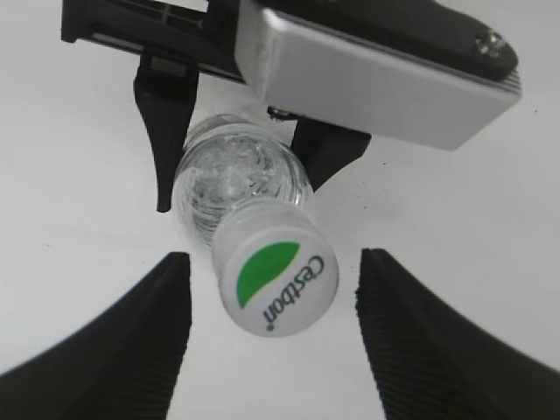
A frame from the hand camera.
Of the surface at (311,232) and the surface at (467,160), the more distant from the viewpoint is the surface at (467,160).
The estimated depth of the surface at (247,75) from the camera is 11.9 cm.
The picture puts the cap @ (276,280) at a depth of 11.7 cm.
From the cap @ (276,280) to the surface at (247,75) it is 5.7 cm.
